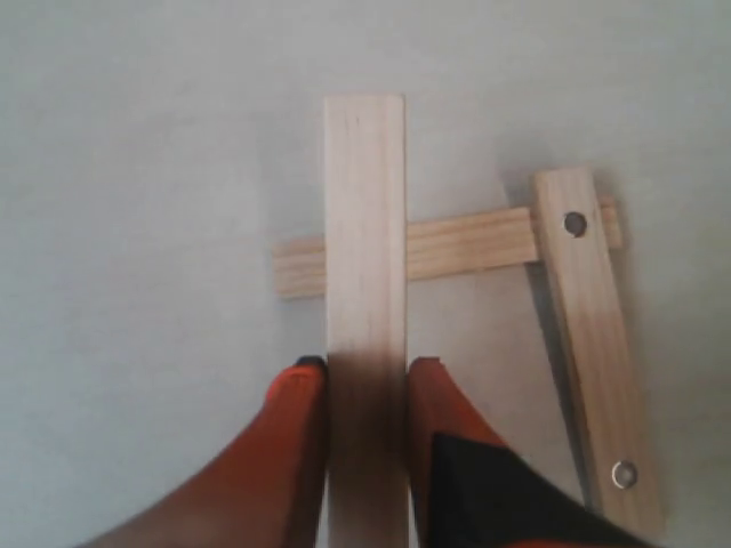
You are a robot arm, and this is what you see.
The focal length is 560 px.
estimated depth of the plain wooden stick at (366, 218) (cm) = 10.4
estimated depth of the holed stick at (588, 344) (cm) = 16.1
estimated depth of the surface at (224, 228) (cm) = 17.3
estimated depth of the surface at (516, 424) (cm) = 16.4
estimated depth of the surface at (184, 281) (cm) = 16.9
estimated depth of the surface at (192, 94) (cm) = 18.1
